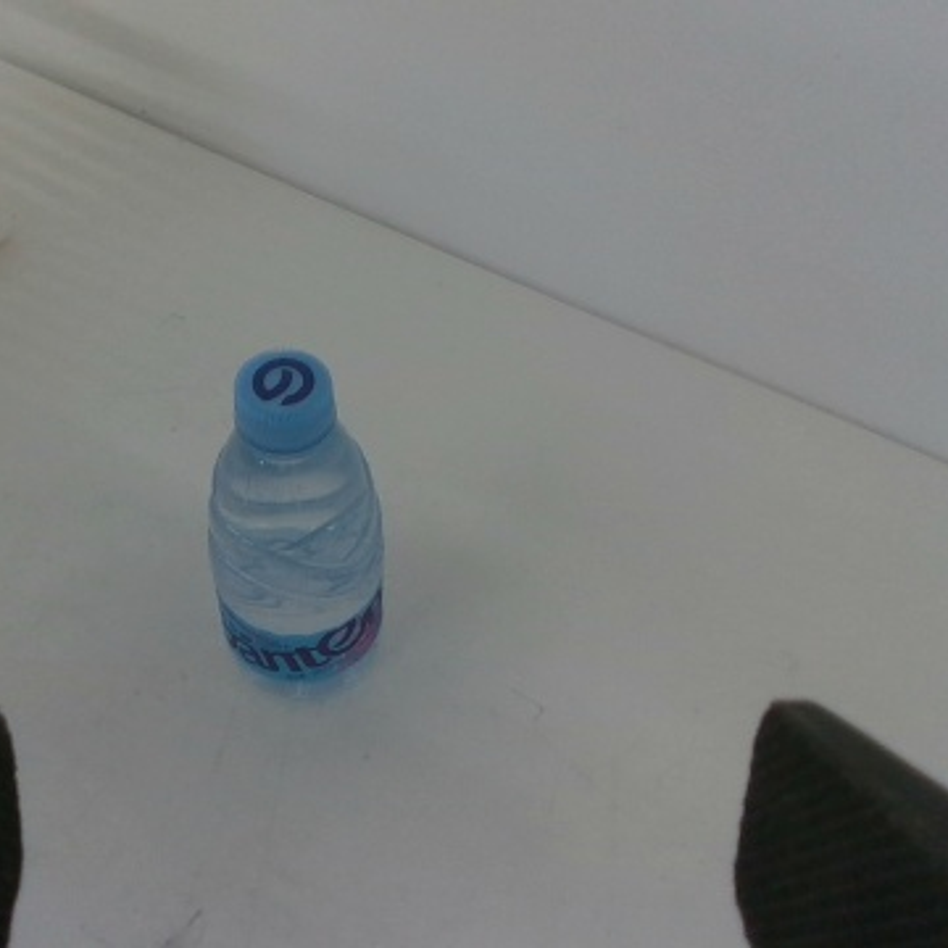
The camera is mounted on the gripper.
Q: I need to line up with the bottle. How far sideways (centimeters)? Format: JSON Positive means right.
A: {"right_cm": -1.4}
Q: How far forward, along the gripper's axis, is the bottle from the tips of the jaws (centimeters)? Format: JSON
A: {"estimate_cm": 27.0}
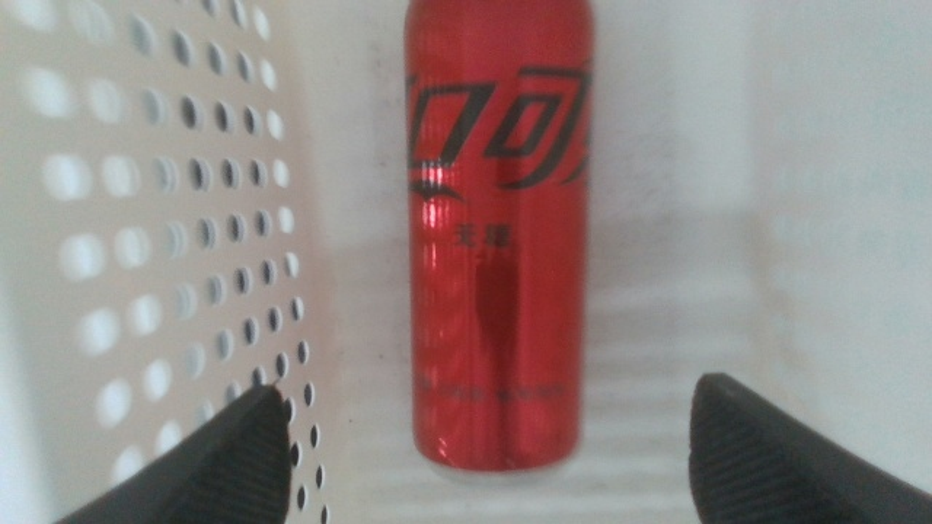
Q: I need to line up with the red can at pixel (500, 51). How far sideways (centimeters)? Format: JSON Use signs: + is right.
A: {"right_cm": 0.5}
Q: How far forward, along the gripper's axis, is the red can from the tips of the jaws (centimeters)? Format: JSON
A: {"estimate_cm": 7.7}
